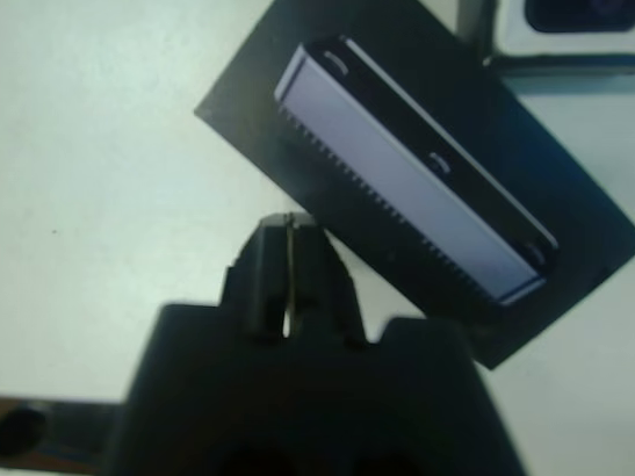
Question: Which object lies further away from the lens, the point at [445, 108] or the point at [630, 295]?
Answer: point at [630, 295]

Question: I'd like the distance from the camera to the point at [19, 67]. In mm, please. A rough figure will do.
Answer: 113

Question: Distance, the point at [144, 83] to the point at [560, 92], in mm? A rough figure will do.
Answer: 135

